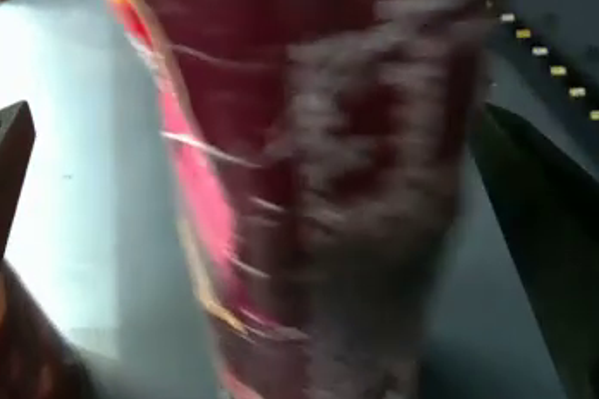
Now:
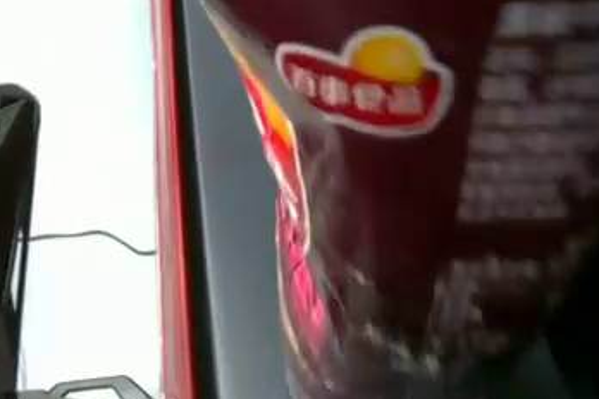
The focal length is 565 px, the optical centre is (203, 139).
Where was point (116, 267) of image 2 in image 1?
hidden
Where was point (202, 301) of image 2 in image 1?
out of view
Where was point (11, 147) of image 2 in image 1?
on the gripper
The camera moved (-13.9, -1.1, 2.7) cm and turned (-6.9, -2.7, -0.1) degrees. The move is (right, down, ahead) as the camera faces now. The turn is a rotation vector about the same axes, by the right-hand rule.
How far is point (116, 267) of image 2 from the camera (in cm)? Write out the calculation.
Match in image 1: hidden, so can't triangulate
Depth ≈ 133.7 cm
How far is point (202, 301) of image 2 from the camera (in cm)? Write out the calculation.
Match in image 1: out of view, so can't triangulate
Depth ≈ 22.8 cm
